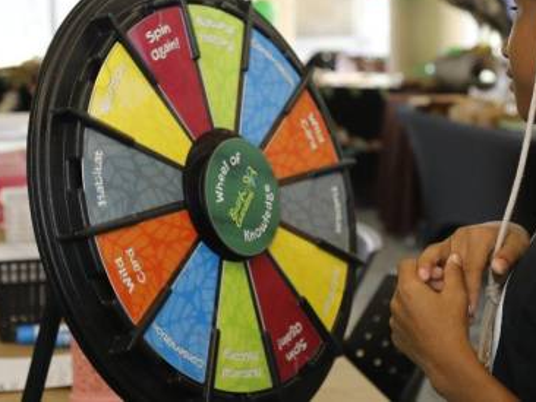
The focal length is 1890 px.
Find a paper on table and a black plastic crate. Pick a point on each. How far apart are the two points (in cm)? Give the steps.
Paper on table: at (15, 373), depth ~ 289.3 cm
Black plastic crate: at (18, 296), depth ~ 313.0 cm
Offset across the image ~ 10.7 cm
Depth offset = 313.0 - 289.3 = 23.7 cm
Distance = sqrt(offset across the image**2 + depth offset**2) = sqrt(10.7**2 + 23.7**2) = 26.0 cm
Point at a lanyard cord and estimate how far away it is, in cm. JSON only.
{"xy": [514, 192], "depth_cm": 211.9}
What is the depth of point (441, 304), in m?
2.160
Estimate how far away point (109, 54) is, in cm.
221.5
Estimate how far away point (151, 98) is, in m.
2.282
